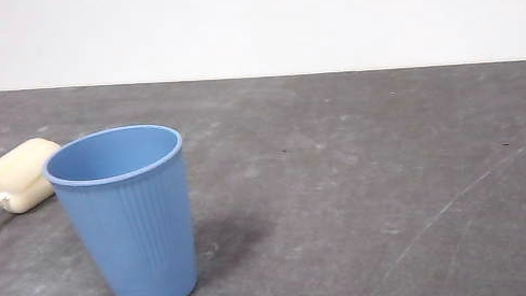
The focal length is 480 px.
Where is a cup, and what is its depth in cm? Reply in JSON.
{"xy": [118, 181], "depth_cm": 25.2}
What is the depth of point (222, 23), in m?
0.736
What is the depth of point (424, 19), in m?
0.681
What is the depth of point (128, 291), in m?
0.311
